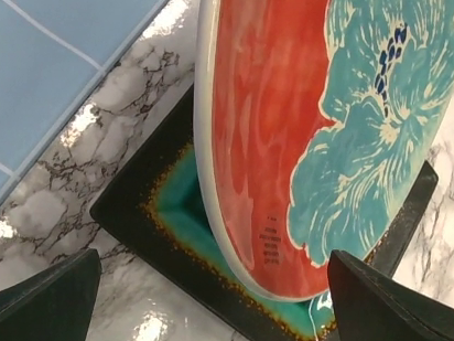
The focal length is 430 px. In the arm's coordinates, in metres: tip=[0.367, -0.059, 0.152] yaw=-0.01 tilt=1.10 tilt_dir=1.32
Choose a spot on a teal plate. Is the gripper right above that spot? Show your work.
Teal plate: pixel (151, 208)
Spot straight below the gripper: (212, 262)
Offset right in the image ≈ 0.008 m (measured in the arm's xy plane; from this camera angle, the point appears left of the landing spot)
Offset up in the image ≈ 0.037 m
Image right, in the arm's axes = (cos(yaw), sin(yaw)) = (cos(-0.01), sin(-0.01)) = (1.000, -0.010)
Image up, in the arm's axes = (-sin(yaw), cos(yaw)) = (0.010, 1.000)
Move = offset right × image right + offset up × image up = 0.008 × (1.000, -0.010) + 0.037 × (0.010, 1.000) = (0.008, 0.037) m
Target = tip + move = (0.367, -0.059) + (0.008, 0.037) = (0.375, -0.022) m
Length of the move = √(0.008² + 0.037²) = 0.038 m
Lined up (within 0.02 m)? 0.038 ≥ 0.02, so no
